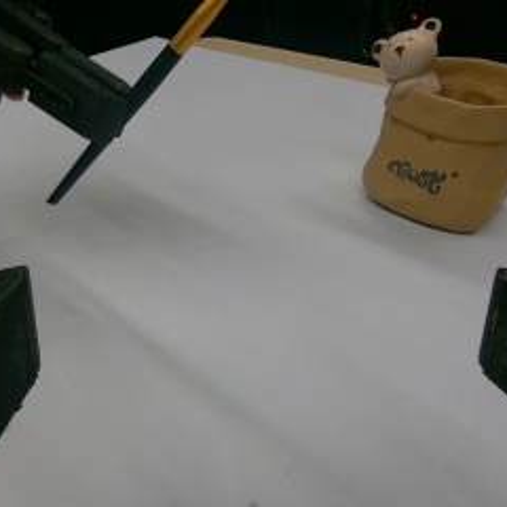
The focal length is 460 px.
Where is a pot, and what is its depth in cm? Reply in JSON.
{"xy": [455, 148], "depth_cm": 23.4}
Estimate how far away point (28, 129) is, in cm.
43.1
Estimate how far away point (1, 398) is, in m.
0.07
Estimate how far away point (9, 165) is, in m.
0.38
